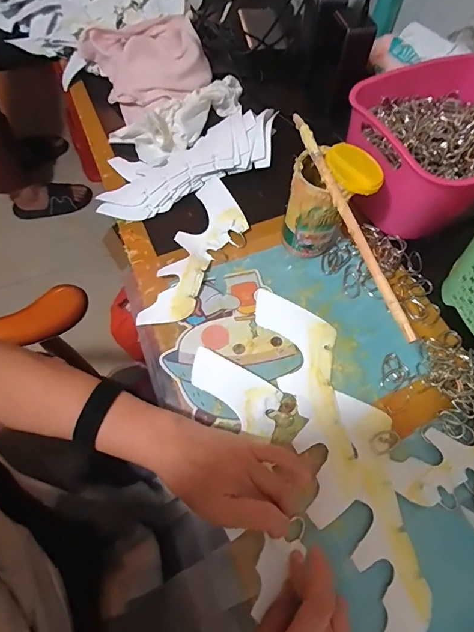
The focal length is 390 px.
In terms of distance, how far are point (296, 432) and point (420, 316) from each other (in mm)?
207

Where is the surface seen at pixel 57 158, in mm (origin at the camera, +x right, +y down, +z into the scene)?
(-693, -611, 1504)

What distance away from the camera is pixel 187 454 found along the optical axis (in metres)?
0.34

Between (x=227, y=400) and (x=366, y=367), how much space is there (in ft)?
0.52

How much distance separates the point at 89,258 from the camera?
4.530ft

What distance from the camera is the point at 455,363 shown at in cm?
42.7

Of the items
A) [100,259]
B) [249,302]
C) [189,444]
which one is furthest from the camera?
[100,259]

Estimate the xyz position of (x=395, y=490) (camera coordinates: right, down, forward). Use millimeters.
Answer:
(150, 165, 373)

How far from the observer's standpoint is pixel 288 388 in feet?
1.36

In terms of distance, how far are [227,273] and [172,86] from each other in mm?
333

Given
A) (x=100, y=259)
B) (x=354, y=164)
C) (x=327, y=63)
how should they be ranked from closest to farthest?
(x=354, y=164)
(x=327, y=63)
(x=100, y=259)

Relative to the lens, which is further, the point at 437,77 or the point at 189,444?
the point at 437,77

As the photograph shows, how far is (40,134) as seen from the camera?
1.43 meters

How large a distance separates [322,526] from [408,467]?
0.10m

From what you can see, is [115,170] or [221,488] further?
[115,170]

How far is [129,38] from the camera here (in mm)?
592

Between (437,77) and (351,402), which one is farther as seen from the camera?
(437,77)

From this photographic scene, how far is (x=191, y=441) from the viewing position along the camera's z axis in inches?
13.85

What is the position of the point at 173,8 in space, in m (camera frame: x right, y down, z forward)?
(-0.106, -0.520, 0.636)

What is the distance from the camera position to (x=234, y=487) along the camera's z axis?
0.31 metres

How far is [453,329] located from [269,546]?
1.018 ft

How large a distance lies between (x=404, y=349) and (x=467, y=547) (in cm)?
19.2

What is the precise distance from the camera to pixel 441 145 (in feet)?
1.57
